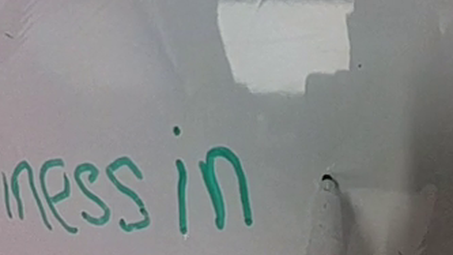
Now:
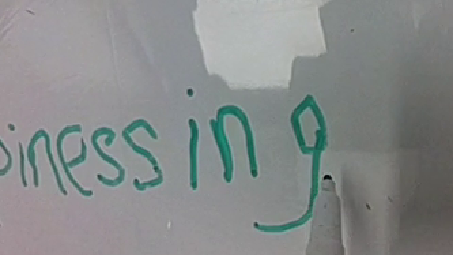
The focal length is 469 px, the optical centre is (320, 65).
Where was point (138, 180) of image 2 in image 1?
[124, 221]
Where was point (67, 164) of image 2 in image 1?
[51, 199]
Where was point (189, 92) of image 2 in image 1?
[176, 130]
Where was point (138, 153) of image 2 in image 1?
[123, 193]
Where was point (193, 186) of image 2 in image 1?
[183, 231]
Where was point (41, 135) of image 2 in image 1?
[24, 167]
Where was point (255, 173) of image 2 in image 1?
[249, 222]
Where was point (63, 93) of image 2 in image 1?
[44, 124]
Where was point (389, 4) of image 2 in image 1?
[404, 34]
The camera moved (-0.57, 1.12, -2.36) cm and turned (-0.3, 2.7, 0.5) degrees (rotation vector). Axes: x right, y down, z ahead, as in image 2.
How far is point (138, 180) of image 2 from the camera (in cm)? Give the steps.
Same point in image 1: (124, 221)
Lens distortion: too large to triangulate
Depth by eye ~ 18.5 cm
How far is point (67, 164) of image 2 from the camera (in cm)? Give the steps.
Same point in image 1: (51, 199)
Lens distortion: too large to triangulate
Depth by eye ~ 18.8 cm
